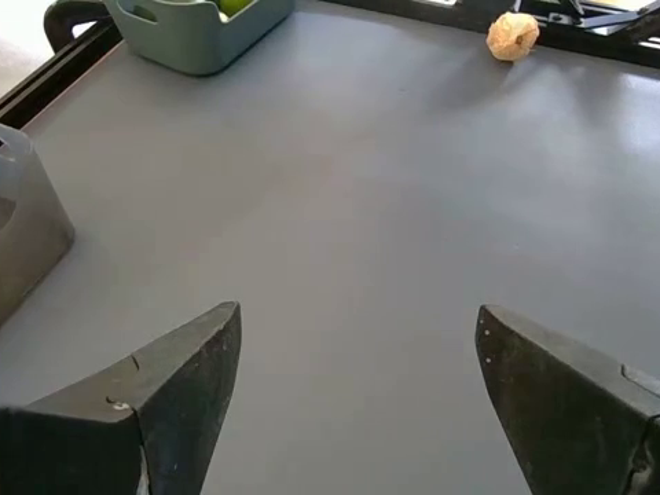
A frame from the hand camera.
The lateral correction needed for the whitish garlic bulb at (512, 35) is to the right.
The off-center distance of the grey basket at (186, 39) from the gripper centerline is 0.125 m left.
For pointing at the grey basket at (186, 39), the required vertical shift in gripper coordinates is up.
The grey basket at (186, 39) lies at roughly 0.396 m from the camera.
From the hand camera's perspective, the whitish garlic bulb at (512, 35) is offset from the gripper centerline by 0.107 m up.
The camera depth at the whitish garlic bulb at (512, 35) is 0.422 m.
